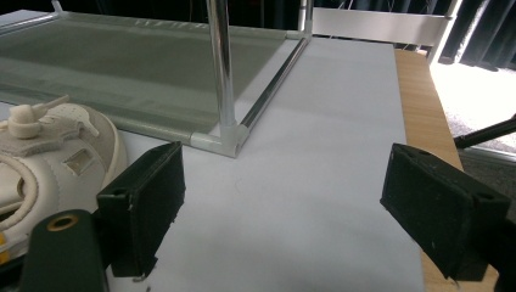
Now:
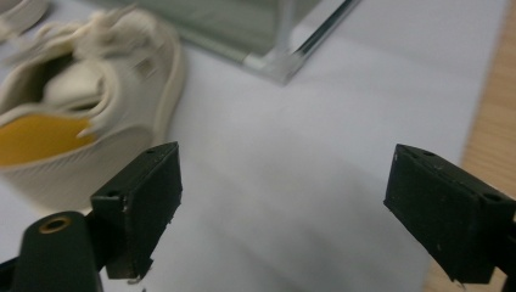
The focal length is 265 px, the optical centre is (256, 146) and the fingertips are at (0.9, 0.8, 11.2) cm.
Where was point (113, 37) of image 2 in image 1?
[40, 130]
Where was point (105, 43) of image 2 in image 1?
[28, 137]
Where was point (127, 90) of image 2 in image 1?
[56, 189]
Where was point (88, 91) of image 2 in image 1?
[5, 197]
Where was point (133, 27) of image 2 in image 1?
[63, 119]
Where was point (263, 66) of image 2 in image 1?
[211, 141]
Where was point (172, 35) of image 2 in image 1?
[112, 123]
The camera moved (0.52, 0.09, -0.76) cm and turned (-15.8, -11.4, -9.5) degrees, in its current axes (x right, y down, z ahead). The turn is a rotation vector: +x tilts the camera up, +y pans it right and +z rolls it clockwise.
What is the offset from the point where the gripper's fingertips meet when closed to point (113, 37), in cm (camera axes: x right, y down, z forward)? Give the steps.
Same point in image 1: (40, 130)
Lens distortion: small
Without the rotation = (40, 130) rotated by (15.8, 11.4, 9.5) degrees = (116, 31)
Disparity in y = 31 - 37 = -6 px, too small to triangulate
Depth ≈ 12.9 cm
Right of the camera = (x - centre x) * depth / focal length = (113 - 256) * 12.9 / 265 = -7.0 cm
Down from the camera = (y - centre y) * depth / focal length = (37 - 146) * 12.9 / 265 = -5.3 cm
Offset = (right, down, depth) - fingertips = (-7.0, -5.3, 12.9) - (0.9, 0.8, 11.2) = (-7.9, -6.1, 1.7) cm
Between the fingers? no
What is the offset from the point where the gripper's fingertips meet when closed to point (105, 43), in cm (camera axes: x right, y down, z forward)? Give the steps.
Same point in image 1: (28, 137)
Lens distortion: small
Without the rotation = (28, 137) rotated by (15.8, 11.4, 9.5) degrees = (106, 36)
Disparity in y = 36 - 43 = -7 px, too small to triangulate
Depth ≈ 12.5 cm
Right of the camera = (x - centre x) * depth / focal length = (105 - 256) * 12.5 / 265 = -7.1 cm
Down from the camera = (y - centre y) * depth / focal length = (43 - 146) * 12.5 / 265 = -4.9 cm
Offset = (right, down, depth) - fingertips = (-7.1, -4.9, 12.5) - (0.9, 0.8, 11.2) = (-8.0, -5.7, 1.3) cm
Between the fingers? no
